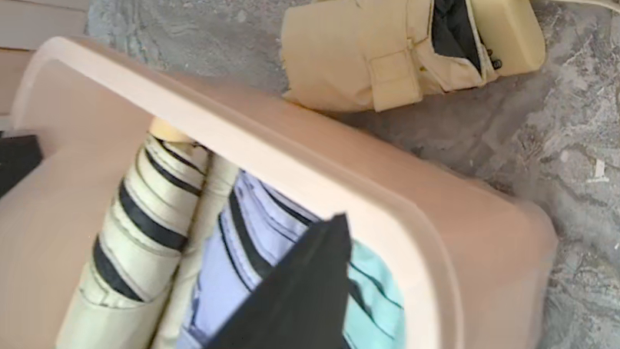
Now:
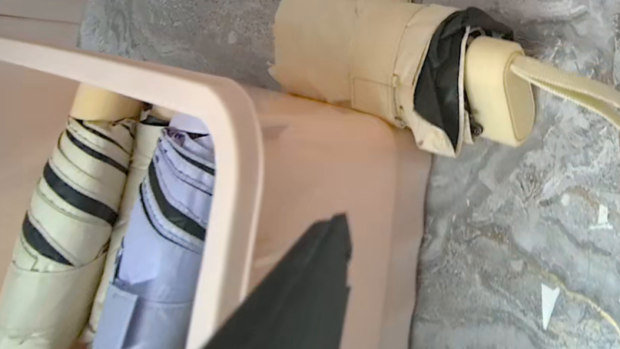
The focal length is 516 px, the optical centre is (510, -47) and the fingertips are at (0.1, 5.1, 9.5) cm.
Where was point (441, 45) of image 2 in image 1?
out of view
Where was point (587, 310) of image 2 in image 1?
[584, 258]
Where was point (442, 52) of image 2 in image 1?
[448, 0]
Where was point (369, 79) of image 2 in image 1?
[384, 54]
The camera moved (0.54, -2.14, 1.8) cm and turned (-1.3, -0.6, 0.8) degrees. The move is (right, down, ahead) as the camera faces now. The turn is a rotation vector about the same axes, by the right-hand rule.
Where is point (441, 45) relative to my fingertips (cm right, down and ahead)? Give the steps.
In image 1: out of view, so can't triangulate
Depth: about 25.5 cm
Right of the camera: about -3.4 cm
Down from the camera: about 4.2 cm
From the fingertips = (right, down, depth) - fingertips = (-3.4, 4.2, 25.5) - (0.1, 5.1, 9.5) = (-3.5, -0.9, 16.0) cm
Between the fingers? no
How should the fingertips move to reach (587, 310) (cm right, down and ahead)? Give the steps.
In image 1: (584, 258)
Lens distortion: small
Without the rotation = (584, 258) rotated by (1.3, 0.6, -0.8) degrees = (593, 242)
Parallax in y = 242 - 310 = -68 px
Pixels from centre = 242 - (-47) = 289 px
Depth = (focal length * move down - pixels from centre * move ahead) / parallax = (516 * (-2.14) - 289 * 1.8) / (-68) = (-1104.24 - 520.2) / (-68) = -1624.44 / (-68) = 23.9 cm
Right of the camera: about 3.6 cm
Down from the camera: about 15.5 cm
From the fingertips = (right, down, depth) - fingertips = (3.6, 15.5, 23.9) - (0.1, 5.1, 9.5) = (3.5, 10.4, 14.4) cm
Between the fingers? no
